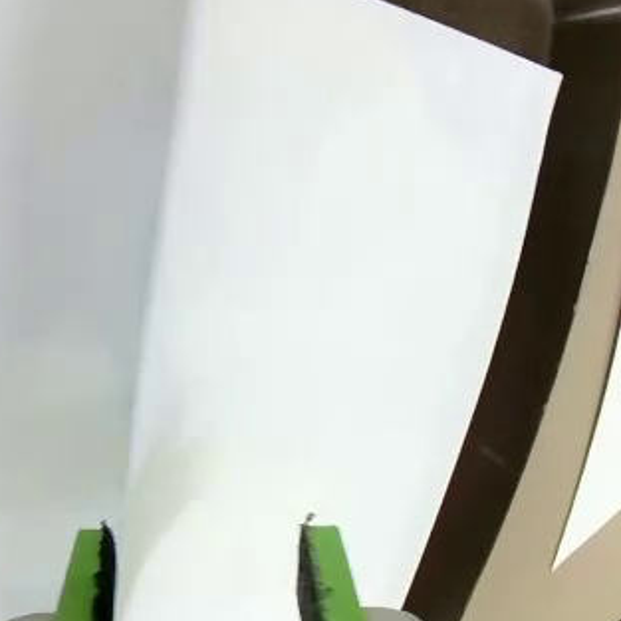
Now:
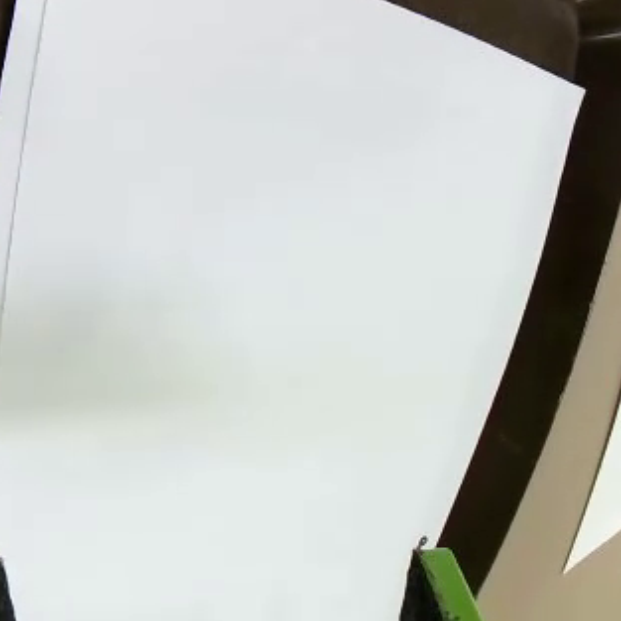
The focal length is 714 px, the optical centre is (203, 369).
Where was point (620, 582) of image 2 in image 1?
[609, 570]
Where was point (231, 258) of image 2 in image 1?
[175, 292]
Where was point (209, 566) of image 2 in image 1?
[176, 613]
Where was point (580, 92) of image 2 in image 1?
[557, 77]
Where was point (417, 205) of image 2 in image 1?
[383, 214]
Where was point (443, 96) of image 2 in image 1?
[407, 91]
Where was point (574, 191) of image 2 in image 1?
[553, 185]
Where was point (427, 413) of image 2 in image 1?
[403, 433]
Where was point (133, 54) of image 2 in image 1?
[47, 70]
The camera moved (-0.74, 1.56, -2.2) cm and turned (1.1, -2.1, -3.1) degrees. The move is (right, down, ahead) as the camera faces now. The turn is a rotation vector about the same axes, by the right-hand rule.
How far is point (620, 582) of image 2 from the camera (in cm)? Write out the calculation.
Match in image 1: (609, 570)
Lens distortion: too large to triangulate
Estimated depth ≈ 54.7 cm
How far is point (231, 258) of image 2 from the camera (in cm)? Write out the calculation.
Match in image 1: (175, 292)
Lens distortion: small
Corrected for the turn = (175, 292) rotated by (-1.1, 2.1, 3.1) degrees = (205, 305)
Disparity in y = 305 − 258 = 47 px
Pixels from centre = 305 − 369 = -64 px
Depth = (focal length × move down − pixels from centre × move ahead) ÷ disparity = (714 × 1.56 − (-64) × (-2.2)) ÷ 47 = (1113.84 − 140.8) ÷ 47 = 973.04 ÷ 47 = 20.7 cm
